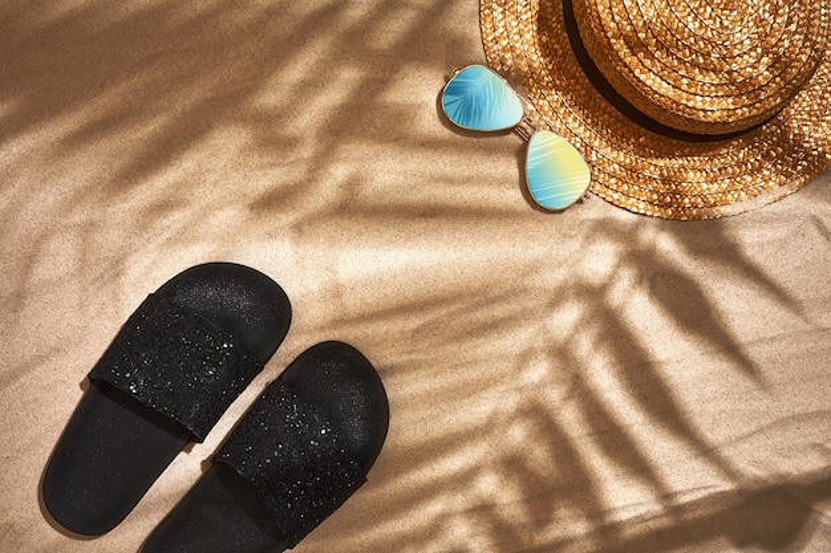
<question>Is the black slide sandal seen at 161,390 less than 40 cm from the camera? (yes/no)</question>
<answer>No.</answer>
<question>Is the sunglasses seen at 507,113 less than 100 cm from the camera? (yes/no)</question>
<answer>Yes.</answer>
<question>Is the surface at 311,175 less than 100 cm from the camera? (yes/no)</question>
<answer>Yes.</answer>
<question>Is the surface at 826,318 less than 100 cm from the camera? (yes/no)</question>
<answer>Yes.</answer>
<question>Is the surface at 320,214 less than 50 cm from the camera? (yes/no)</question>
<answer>No.</answer>
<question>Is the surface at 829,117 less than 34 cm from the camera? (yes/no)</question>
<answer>No.</answer>
